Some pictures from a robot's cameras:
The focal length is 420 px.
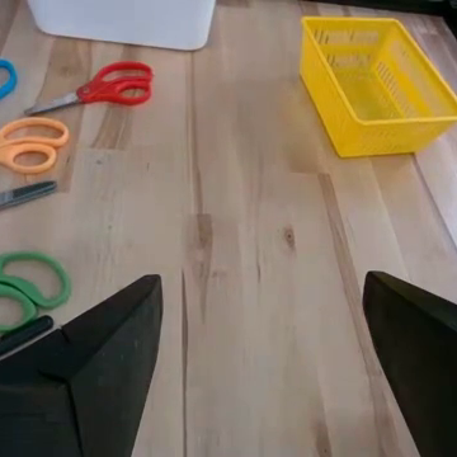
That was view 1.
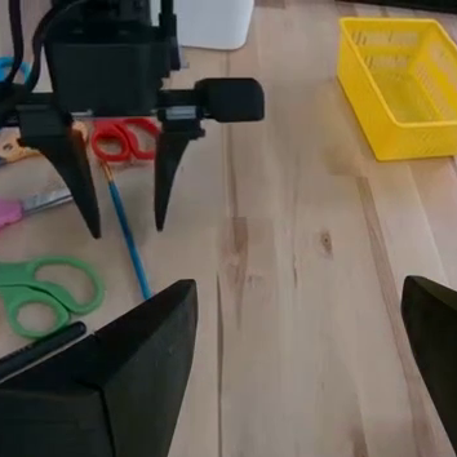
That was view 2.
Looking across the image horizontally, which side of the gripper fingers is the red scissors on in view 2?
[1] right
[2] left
[2]
